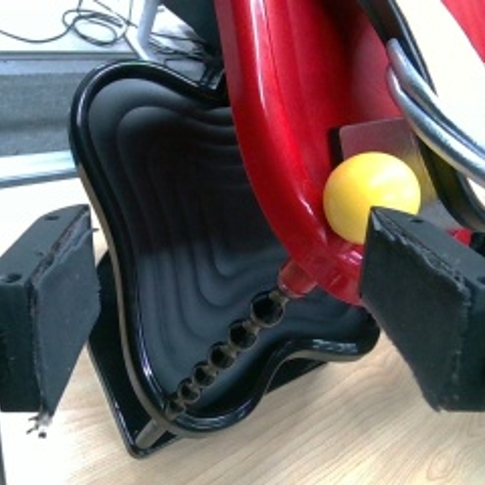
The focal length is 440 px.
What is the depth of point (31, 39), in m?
1.735
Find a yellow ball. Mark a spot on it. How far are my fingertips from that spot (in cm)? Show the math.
Where the fingertips would meet: pixel (241, 250), depth ≈ 11.2 cm
Yellow ball: pixel (372, 180), depth ≈ 14.0 cm
Forward = object depth - fingertip depth = 14.0 - 11.2 = 2.8 cm
Right of the fingertips ≈ 4.5 cm
Down from the fingertips ≈ -2.2 cm
Total distance = √(forward² + right² + down²) = √(2.8² + 4.5² + (-2.2)²) = 5.7 cm
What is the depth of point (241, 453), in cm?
42.6
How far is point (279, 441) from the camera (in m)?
0.447
